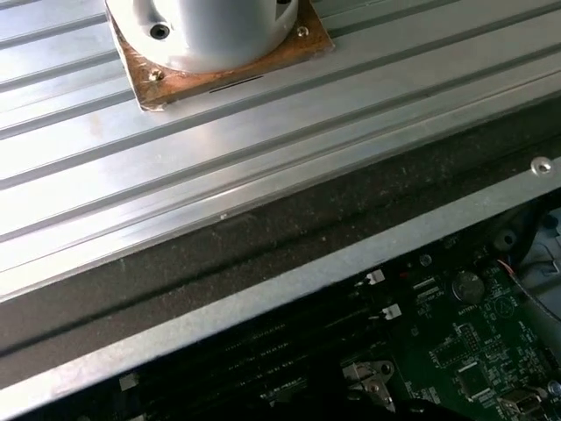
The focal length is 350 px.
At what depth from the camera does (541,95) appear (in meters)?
0.286

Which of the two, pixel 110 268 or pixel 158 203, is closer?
pixel 110 268

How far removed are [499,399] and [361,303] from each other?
94mm

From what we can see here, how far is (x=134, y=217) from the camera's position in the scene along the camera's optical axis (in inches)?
9.53

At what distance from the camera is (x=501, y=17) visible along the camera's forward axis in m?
0.308

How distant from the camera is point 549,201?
0.806 ft

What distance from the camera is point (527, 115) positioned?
2.93 inches

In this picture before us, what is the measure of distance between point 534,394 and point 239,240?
21.5 centimetres

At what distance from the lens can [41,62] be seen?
0.273 metres

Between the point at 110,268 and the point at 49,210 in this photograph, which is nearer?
the point at 110,268

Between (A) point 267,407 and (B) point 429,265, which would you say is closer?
(A) point 267,407

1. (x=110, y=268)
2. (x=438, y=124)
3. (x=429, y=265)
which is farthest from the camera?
(x=438, y=124)

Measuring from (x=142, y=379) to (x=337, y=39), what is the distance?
0.284 meters

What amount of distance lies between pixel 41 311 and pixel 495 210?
0.285ft

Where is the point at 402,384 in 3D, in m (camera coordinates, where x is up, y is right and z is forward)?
(-0.098, 0.070, 0.198)

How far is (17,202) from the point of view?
0.786ft

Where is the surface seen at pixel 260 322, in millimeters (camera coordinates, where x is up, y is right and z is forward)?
(-63, -12, 202)

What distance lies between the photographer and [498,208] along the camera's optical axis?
0.231 ft

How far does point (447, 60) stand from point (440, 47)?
0.56 inches

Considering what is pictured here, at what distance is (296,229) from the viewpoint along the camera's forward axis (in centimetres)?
6.5

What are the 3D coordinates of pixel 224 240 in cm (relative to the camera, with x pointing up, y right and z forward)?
(-0.5, -1.0, 6.3)

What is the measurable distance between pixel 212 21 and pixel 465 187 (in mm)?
220

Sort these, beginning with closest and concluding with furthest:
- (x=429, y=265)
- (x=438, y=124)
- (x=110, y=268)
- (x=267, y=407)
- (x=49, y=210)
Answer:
(x=110, y=268) → (x=267, y=407) → (x=429, y=265) → (x=49, y=210) → (x=438, y=124)
